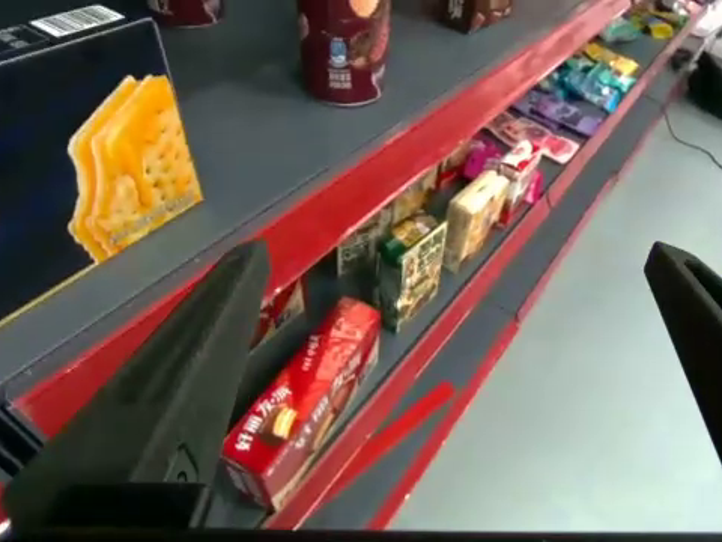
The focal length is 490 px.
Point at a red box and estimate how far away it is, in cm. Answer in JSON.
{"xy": [276, 437], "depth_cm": 49.0}
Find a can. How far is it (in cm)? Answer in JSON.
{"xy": [343, 24], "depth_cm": 32.3}
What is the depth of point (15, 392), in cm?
19.9
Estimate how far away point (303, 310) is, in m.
0.68
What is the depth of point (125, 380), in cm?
7.7
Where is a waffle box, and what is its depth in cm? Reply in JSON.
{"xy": [72, 178], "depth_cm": 21.4}
